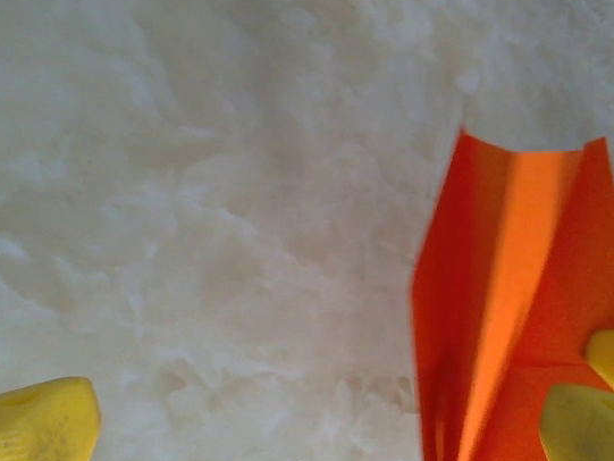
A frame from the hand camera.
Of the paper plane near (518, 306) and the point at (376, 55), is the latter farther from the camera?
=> yes
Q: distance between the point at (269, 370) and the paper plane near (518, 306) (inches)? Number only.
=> 4.5
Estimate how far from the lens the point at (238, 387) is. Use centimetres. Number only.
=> 20.2
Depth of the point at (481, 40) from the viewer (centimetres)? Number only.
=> 31.3
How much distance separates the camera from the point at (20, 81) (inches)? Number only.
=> 6.6
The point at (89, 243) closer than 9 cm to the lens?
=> no
